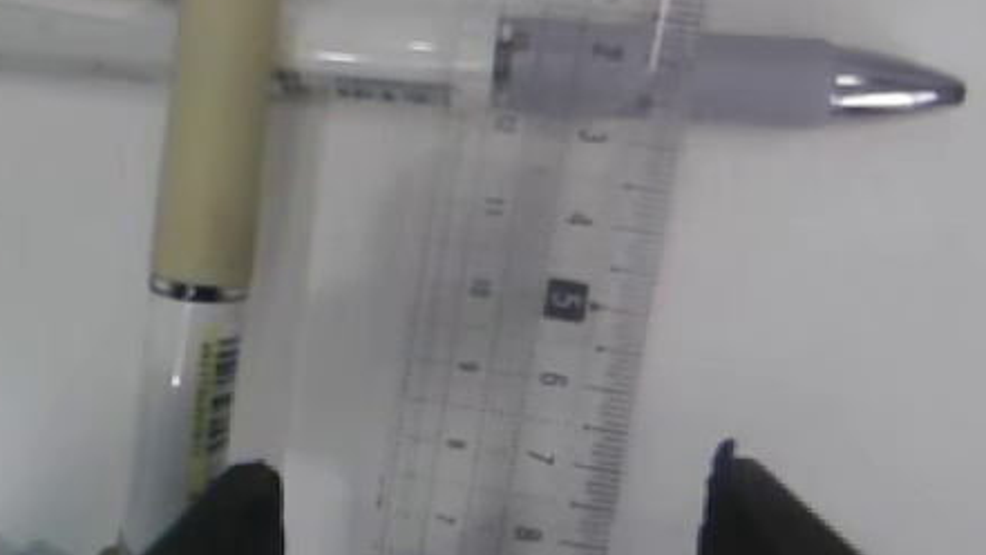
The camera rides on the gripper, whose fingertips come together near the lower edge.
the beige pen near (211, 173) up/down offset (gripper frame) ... 1.4 in up
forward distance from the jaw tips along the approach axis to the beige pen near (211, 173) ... 0.7 in
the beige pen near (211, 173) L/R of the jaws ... left
